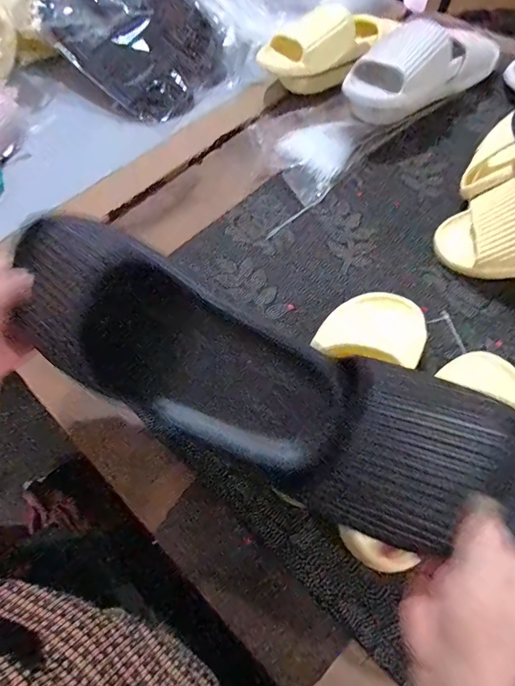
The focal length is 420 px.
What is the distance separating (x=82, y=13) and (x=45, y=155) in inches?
8.69

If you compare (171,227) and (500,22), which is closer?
(171,227)

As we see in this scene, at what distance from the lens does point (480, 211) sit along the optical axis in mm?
500

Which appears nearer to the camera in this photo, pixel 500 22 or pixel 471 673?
pixel 471 673

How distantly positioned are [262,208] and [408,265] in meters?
0.21

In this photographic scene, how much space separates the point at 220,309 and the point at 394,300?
0.927 ft

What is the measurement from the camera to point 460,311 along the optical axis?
0.51 meters

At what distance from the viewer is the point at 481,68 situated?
2.199ft

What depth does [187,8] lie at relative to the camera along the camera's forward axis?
0.67 m

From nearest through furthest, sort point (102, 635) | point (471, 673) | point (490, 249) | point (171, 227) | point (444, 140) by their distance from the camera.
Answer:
point (471, 673) < point (102, 635) < point (490, 249) < point (171, 227) < point (444, 140)

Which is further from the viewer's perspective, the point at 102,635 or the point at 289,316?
the point at 289,316

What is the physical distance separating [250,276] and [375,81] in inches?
13.08

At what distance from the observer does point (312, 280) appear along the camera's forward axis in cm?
52.4

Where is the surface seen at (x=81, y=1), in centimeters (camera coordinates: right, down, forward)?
(-27.2, -52.6, 63.9)

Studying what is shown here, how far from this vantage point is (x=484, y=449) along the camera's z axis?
252 mm

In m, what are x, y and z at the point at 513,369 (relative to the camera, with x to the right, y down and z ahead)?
(0.267, 0.028, 0.449)

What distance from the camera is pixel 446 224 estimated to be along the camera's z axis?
21.49 inches

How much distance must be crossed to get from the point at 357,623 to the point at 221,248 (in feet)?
1.39

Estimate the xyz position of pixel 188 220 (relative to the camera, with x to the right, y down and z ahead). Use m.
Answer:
(-0.100, -0.176, 0.598)

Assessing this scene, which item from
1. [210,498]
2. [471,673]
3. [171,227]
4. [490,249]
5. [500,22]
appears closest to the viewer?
[471,673]

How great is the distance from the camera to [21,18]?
2.053 feet

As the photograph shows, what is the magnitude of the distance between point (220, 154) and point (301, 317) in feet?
0.96

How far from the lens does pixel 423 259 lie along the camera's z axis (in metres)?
0.54
